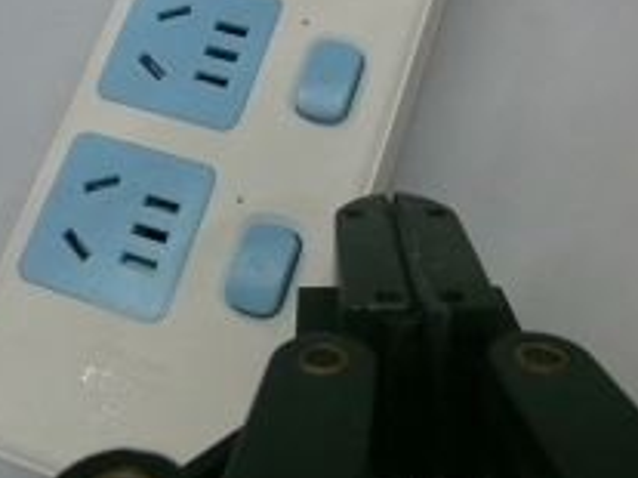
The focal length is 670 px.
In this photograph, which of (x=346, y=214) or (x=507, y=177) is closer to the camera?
(x=346, y=214)

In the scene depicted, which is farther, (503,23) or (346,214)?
(503,23)

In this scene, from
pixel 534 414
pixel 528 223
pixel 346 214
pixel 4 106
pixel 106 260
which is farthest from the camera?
pixel 4 106

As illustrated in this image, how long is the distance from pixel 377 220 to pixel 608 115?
3.51 inches

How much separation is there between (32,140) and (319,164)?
89 millimetres

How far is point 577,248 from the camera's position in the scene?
0.156m

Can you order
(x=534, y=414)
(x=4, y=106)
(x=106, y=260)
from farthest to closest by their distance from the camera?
(x=4, y=106) > (x=106, y=260) > (x=534, y=414)

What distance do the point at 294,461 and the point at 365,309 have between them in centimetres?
2.5

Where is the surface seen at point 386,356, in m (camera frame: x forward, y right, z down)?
(0.081, 0.008, 0.014)

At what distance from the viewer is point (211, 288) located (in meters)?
0.134

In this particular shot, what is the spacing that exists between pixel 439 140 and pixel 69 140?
0.087 meters

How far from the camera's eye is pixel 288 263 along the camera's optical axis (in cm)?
13.2

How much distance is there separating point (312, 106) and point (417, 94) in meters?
0.042

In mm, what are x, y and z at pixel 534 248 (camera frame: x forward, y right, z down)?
(157, 51, 2)

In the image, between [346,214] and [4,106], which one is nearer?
[346,214]

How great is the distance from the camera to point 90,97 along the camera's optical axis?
14.7cm

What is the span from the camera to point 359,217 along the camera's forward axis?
10.9 centimetres

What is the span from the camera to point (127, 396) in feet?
0.431

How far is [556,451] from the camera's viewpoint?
0.059 metres

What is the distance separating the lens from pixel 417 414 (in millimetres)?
82

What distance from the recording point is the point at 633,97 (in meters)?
0.162

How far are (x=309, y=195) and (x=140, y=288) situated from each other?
39 mm

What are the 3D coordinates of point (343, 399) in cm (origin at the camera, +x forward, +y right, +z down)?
(6.7, 0.3, 1.6)
